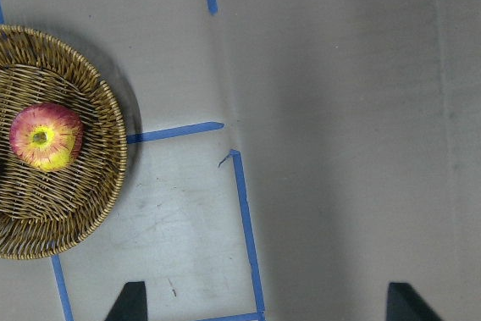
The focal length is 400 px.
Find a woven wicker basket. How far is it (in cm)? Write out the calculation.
Location: (35, 214)
Endpoints: (39, 32), (39, 257)
Size in the image = 257 - 32 = 225 px
Real size ≈ 24.1 cm
Depth = focal length × real size / size in the image = 400 × 24.1 / 225 = 42.8 cm
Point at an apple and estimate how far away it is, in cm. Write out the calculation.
Location: (46, 134)
Endpoints: (32, 166), (60, 105)
Size in the image = √((60 - 32)² + (166 - 105)²) = 67 px
Real size ≈ 6.7 cm
Depth = focal length × real size / size in the image = 400 × 6.7 / 67 = 40.0 cm
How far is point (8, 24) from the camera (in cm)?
43.4
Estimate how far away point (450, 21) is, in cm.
42.2
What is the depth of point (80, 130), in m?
0.420
